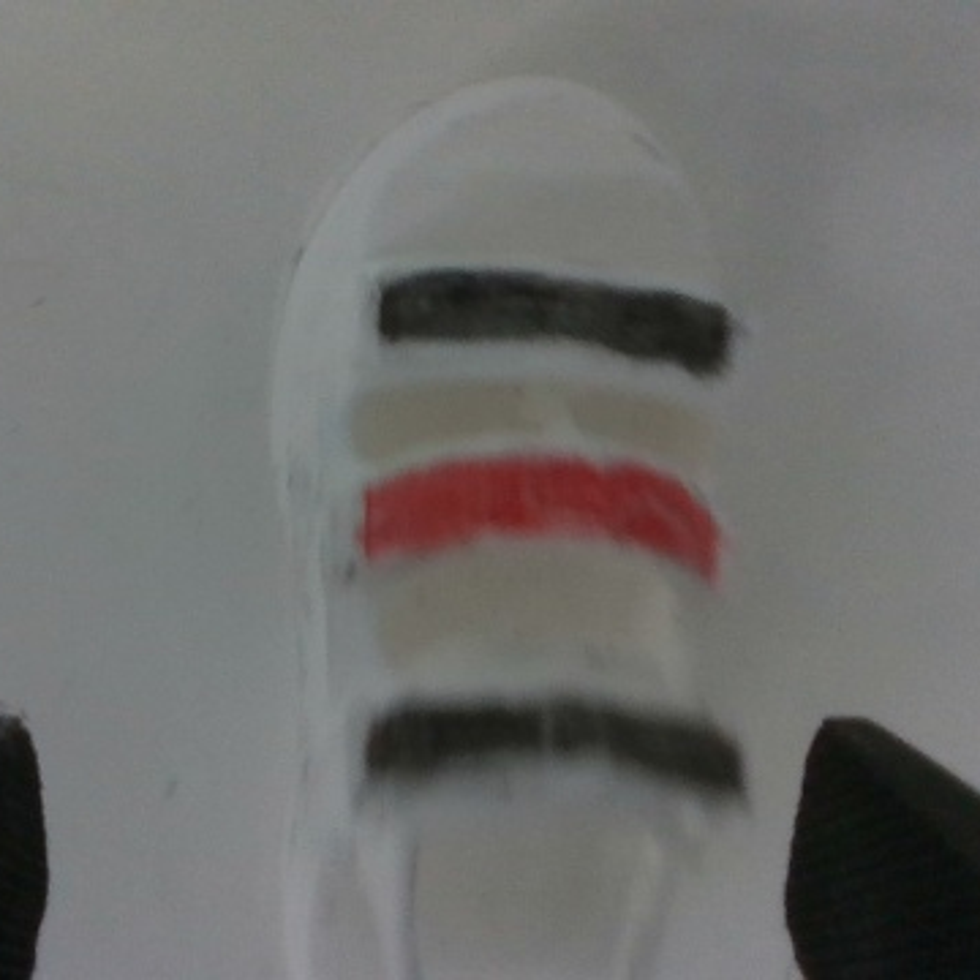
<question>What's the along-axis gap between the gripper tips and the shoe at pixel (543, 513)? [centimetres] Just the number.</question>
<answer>2.8</answer>
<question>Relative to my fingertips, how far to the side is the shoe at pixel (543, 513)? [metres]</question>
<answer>right by 0.016</answer>
